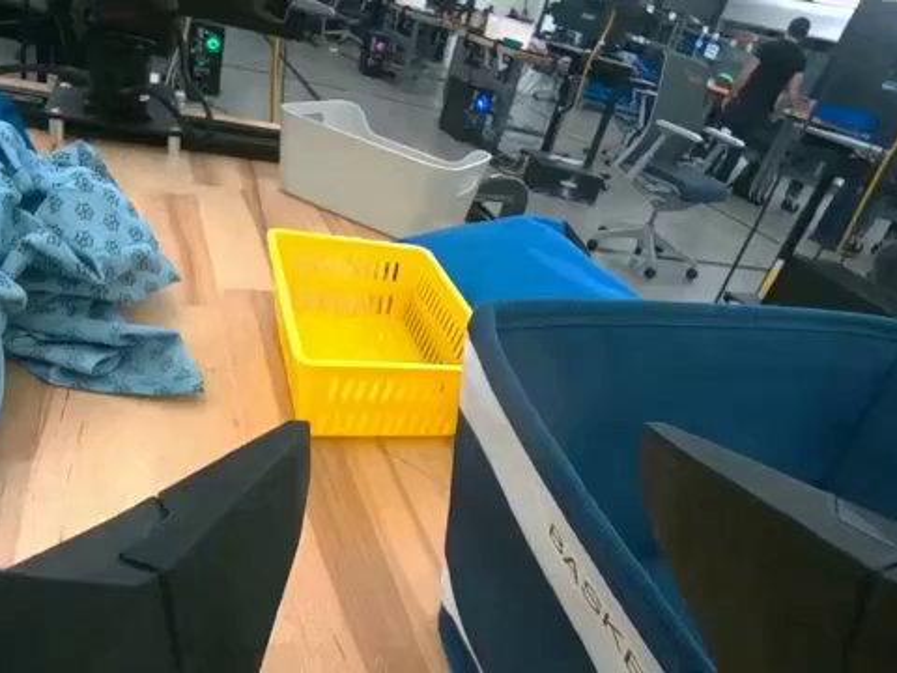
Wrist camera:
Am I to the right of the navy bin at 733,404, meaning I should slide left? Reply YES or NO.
NO
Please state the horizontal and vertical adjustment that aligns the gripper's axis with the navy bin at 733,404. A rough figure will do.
The gripper should go 130 mm right and 70 mm down.
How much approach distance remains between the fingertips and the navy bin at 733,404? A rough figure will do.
That'd be 153 mm.
